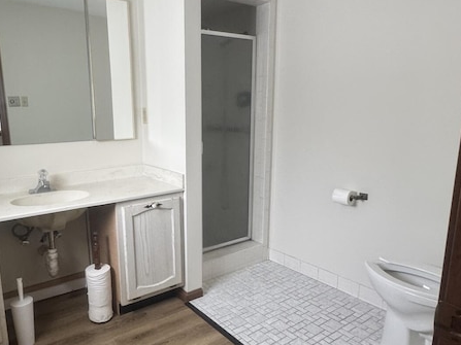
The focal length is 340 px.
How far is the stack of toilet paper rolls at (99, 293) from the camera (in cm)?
210.2
